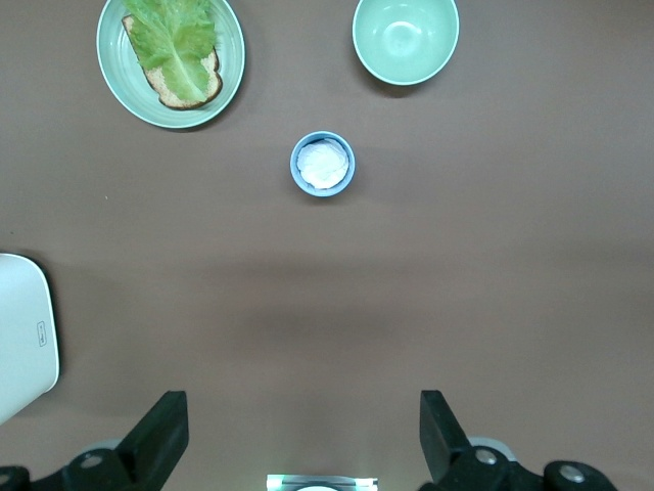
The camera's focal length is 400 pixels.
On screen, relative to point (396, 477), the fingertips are higher.
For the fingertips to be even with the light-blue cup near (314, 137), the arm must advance 36.3 cm.
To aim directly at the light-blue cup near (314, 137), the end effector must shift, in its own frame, up.
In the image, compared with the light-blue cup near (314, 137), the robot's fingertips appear lower.
